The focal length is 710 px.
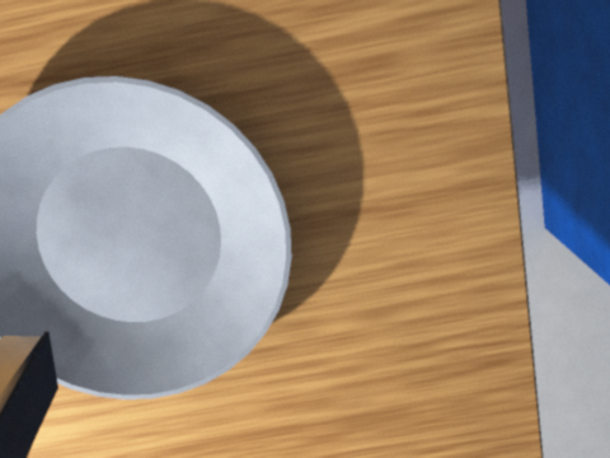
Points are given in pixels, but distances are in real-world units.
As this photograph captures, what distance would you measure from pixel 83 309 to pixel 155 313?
44mm

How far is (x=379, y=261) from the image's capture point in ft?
1.394

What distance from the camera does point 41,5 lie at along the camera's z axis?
0.375m

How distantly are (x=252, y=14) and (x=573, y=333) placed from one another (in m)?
1.198

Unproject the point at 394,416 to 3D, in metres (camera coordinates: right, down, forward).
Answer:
(0.058, 0.121, 0.458)

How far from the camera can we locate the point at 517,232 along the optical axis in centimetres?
42.1

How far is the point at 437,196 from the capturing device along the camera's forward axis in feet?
1.356

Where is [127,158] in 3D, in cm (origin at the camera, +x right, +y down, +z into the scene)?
(-10.0, -4.0, 39.8)

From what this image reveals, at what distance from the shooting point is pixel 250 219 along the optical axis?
0.401m

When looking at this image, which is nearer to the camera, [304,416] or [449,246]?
[449,246]

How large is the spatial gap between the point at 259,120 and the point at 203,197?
0.180 feet

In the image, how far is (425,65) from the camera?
390mm

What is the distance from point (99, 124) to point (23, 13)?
7.1 centimetres

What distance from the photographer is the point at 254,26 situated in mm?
381

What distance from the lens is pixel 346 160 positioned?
40.6 cm

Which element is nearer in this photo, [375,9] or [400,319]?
[375,9]

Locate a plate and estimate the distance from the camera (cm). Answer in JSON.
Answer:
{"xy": [121, 235], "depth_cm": 41.2}

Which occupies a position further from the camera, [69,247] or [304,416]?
[304,416]
